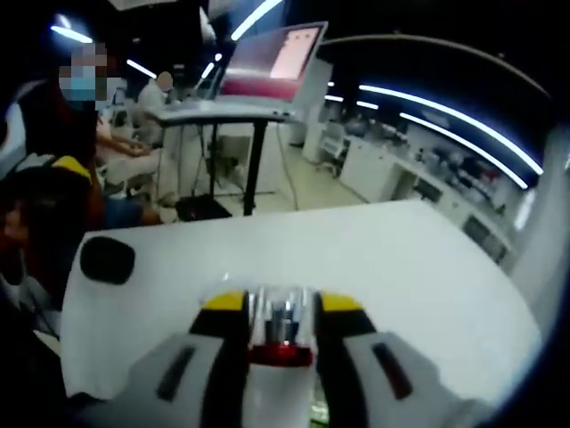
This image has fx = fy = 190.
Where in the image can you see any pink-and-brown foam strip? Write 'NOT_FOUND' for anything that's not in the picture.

NOT_FOUND

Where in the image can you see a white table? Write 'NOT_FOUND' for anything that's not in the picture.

column 419, row 285

